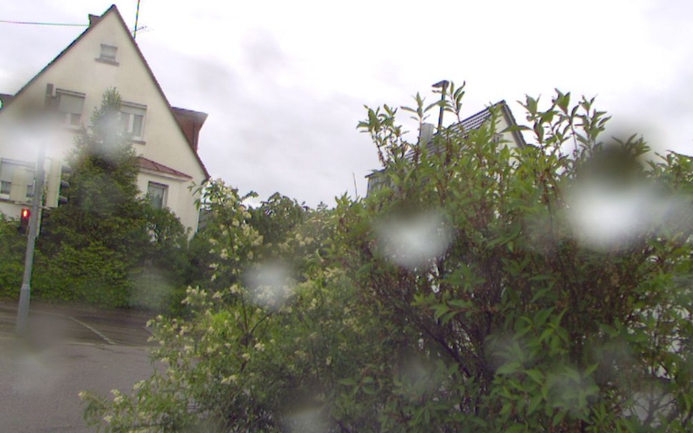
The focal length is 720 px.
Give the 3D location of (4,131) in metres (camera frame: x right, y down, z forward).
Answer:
(-12.52, -2.97, 26.57)

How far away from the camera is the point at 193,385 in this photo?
8541 mm

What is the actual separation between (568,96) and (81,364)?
8.53 metres

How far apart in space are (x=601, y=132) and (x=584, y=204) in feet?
0.97

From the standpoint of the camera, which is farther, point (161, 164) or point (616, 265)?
point (161, 164)

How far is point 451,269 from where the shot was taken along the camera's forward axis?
2576mm

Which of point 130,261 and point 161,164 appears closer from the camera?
point 130,261

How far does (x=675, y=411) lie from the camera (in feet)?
7.31

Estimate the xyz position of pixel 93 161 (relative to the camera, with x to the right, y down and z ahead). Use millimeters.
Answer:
(-8799, -1794, 25136)

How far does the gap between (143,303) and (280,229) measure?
1594 cm

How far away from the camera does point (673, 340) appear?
77.9 inches

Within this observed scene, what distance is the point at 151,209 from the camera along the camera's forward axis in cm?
2541

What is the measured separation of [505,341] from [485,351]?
0.25 feet

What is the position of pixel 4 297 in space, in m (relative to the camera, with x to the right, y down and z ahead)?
(-11.26, 2.55, 23.32)

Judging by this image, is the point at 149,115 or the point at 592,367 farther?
the point at 149,115

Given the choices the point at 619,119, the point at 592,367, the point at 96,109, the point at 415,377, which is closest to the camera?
the point at 592,367

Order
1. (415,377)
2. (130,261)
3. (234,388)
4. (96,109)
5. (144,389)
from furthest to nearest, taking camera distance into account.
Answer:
(96,109), (130,261), (234,388), (144,389), (415,377)

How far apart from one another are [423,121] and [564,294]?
83 cm

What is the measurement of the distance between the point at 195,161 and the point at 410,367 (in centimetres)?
2684

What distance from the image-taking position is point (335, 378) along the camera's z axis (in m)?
3.21

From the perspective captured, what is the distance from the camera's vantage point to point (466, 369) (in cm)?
250

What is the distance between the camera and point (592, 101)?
223 centimetres

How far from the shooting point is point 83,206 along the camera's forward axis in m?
24.3
